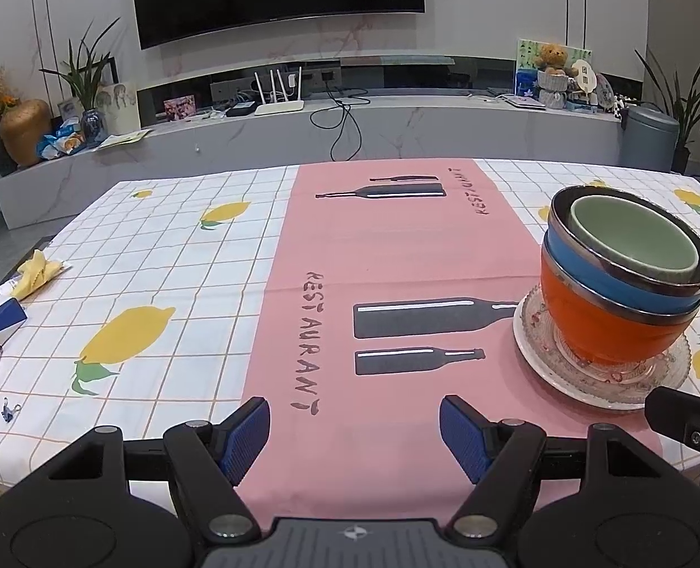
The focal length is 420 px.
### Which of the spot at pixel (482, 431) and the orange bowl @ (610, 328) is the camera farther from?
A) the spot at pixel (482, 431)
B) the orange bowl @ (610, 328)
B

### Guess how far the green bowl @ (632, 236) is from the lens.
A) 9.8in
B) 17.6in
A

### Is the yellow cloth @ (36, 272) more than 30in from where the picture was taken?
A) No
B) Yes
A

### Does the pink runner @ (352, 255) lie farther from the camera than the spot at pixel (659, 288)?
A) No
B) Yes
B

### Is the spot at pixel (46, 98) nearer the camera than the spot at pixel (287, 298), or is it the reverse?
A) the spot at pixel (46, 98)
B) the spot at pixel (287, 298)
B

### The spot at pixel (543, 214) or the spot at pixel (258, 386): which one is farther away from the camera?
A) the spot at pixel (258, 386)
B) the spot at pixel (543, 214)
B

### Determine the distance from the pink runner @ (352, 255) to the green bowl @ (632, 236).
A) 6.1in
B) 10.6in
B

